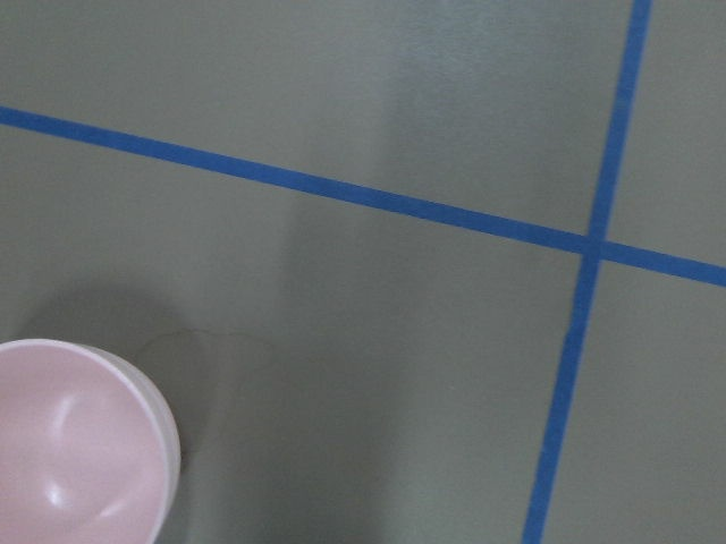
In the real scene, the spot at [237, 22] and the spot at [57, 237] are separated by 15.9 cm, point to point.
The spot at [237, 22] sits 29.4 cm from the camera.
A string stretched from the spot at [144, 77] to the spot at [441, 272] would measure 20.1 cm.
